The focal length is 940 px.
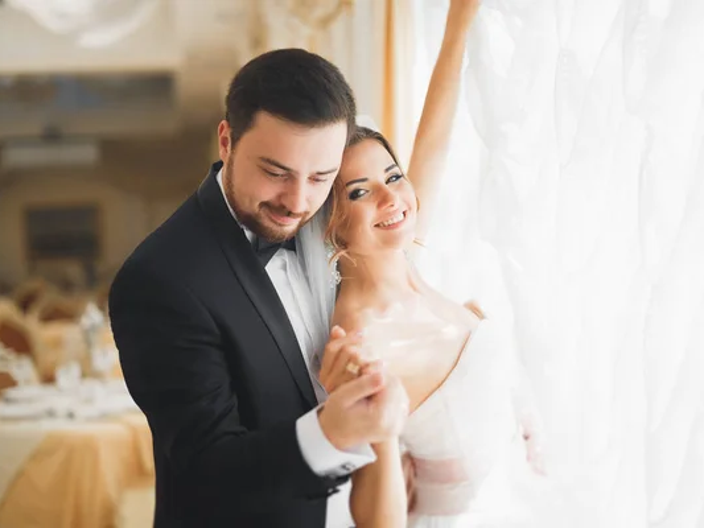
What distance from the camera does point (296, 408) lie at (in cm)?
154

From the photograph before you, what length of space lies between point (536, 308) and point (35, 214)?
16351mm

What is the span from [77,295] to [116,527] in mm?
11170

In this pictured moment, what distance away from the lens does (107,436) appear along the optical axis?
4.61 metres

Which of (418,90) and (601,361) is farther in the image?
(418,90)

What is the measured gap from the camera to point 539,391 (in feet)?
5.70

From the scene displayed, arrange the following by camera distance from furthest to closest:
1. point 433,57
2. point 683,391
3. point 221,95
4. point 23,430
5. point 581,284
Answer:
point 221,95 → point 23,430 → point 433,57 → point 581,284 → point 683,391

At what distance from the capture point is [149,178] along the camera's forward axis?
17.4 metres

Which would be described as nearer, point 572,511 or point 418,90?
point 572,511

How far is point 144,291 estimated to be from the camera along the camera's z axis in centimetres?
151

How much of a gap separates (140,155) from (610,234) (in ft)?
52.8

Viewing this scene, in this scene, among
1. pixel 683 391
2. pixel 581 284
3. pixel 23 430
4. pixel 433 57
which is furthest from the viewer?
pixel 23 430

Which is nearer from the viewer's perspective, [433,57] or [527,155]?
[527,155]

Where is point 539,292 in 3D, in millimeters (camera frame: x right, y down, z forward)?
(351, 53, 1753)

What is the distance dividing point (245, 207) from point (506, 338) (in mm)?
589

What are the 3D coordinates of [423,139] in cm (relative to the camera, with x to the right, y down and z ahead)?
(14, -25, 186)

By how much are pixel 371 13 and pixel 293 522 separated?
2034 mm

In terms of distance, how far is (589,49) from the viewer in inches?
67.1

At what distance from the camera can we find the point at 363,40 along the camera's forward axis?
3.46 metres

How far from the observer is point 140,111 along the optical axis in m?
14.1

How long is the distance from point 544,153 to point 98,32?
489 cm

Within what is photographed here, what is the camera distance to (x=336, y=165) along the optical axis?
58.9 inches

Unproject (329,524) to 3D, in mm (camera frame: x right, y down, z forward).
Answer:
(-38, 447, 1606)
